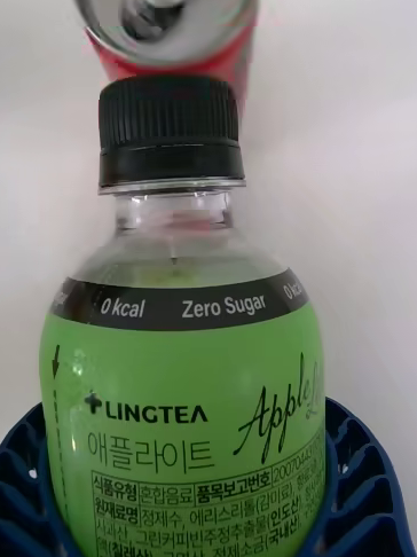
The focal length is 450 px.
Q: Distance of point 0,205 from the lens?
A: 220 millimetres
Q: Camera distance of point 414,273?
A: 215 millimetres
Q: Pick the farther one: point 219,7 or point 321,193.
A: point 321,193
